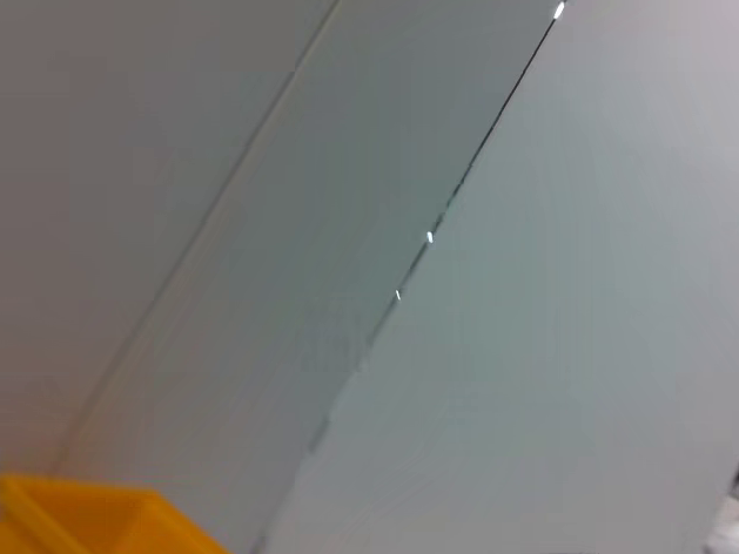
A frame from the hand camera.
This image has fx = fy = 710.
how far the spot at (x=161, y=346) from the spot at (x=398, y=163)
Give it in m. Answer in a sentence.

A string stretched from the spot at (x=161, y=346) to the spot at (x=398, y=163) would measure 0.309 metres.

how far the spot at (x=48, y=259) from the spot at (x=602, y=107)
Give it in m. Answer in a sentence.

A string stretched from the spot at (x=48, y=259) to the spot at (x=602, y=107) would measure 0.658 metres.

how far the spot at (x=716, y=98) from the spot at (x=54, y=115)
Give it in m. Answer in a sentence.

A string stretched from the spot at (x=716, y=98) to the spot at (x=54, y=115) would measure 0.715 metres.

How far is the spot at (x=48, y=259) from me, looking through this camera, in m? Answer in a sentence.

The depth of the spot at (x=48, y=259) is 0.396 metres.

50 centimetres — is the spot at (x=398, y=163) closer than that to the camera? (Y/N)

N

